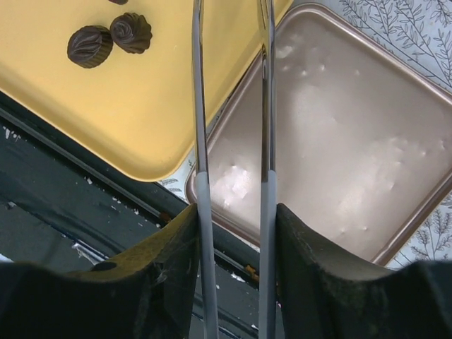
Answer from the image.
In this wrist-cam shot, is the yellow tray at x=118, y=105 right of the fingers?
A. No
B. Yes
A.
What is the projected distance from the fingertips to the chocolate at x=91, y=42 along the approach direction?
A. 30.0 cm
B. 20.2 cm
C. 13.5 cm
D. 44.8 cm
C.
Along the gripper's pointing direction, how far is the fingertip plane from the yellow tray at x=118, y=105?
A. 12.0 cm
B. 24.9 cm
A.
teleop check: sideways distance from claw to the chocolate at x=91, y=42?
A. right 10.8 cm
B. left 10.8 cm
B.
